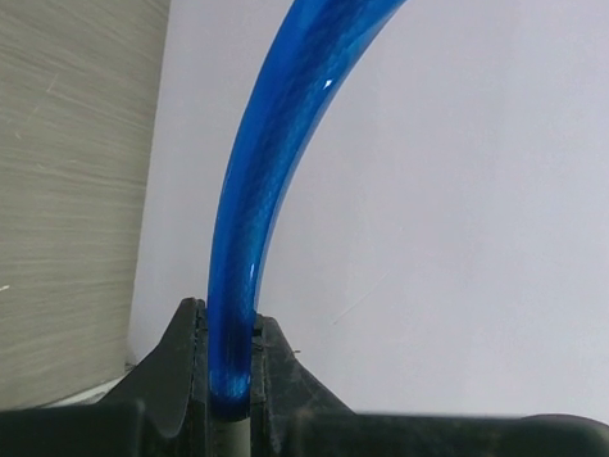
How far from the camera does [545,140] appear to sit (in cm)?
76.5

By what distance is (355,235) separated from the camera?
2.674ft

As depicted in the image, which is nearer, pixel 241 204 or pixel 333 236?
pixel 241 204

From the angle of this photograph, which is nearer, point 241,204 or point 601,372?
point 241,204

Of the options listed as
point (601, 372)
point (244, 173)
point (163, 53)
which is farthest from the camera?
point (163, 53)

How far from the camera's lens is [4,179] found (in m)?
0.558

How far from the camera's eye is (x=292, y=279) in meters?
0.833

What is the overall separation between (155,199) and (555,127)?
22.81 inches

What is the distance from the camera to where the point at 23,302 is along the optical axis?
1.986ft

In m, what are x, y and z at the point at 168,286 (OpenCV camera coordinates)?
(-0.219, 0.094, 0.868)

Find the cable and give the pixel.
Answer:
[269,136]

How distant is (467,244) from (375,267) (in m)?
0.128

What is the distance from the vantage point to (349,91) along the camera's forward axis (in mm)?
824

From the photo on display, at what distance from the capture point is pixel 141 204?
0.839 metres

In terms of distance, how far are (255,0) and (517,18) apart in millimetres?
373

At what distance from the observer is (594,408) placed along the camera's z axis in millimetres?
742

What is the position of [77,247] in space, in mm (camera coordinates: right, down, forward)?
(-296, 24, 694)

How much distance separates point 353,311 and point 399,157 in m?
0.229
